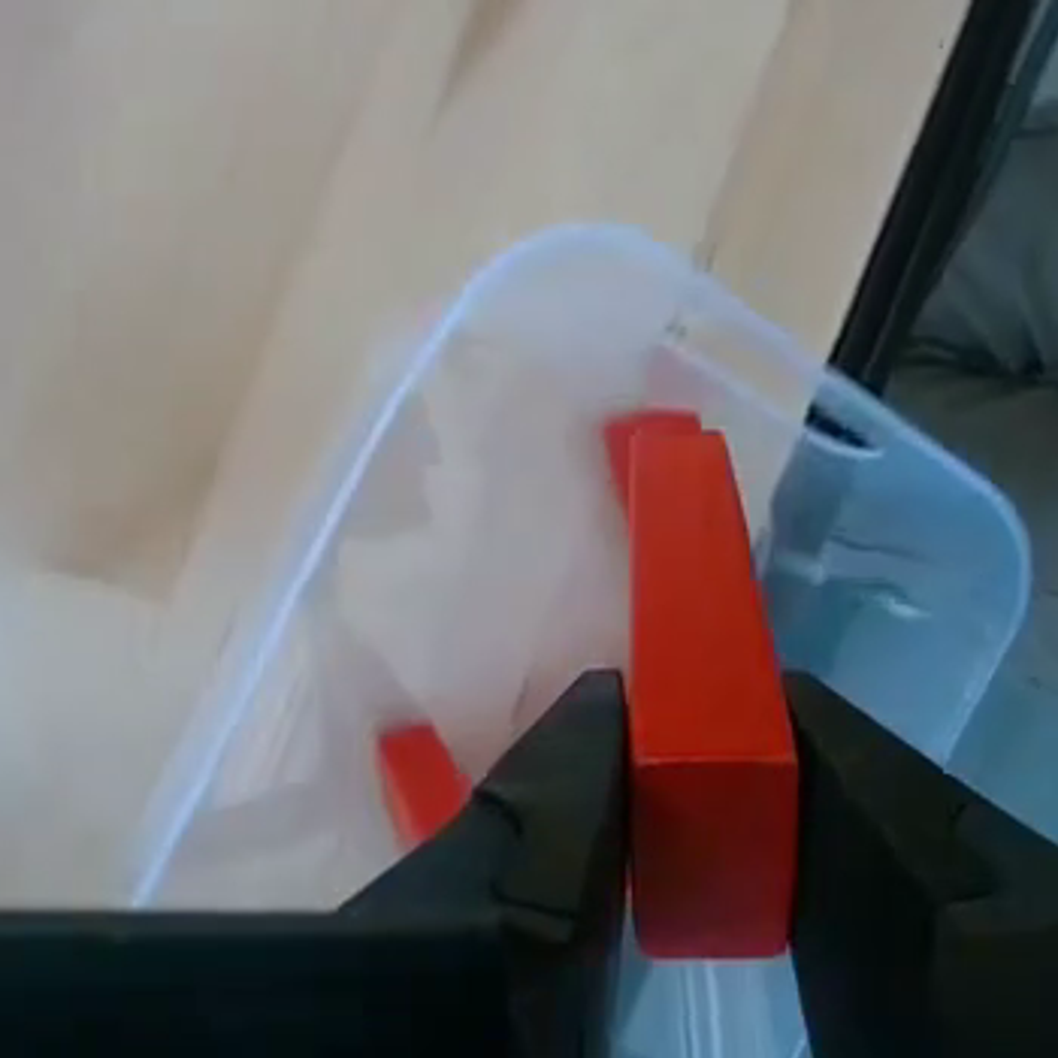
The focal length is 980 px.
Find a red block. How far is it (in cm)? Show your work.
Pixel: (714, 766)
Endpoints: (629, 691), (780, 689)
Size in pixels = √((780 − 629)² + (691 − 689)²) = 151 px
Physical size ≈ 1.4 cm
Depth = focal length × physical size ÷ size in pixels = 980 × 1.4 ÷ 151 = 9.1 cm
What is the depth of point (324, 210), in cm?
21.4
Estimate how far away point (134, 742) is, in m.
0.22
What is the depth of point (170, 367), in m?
0.21
